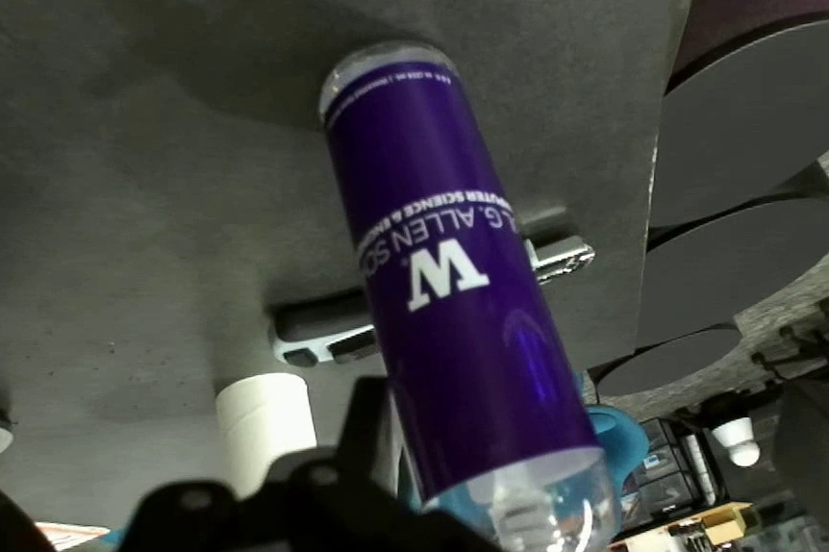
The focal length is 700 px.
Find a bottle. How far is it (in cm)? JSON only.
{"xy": [502, 445], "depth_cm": 15.6}
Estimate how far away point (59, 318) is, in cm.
29.3
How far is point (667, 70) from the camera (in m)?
0.26
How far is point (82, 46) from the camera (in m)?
0.18
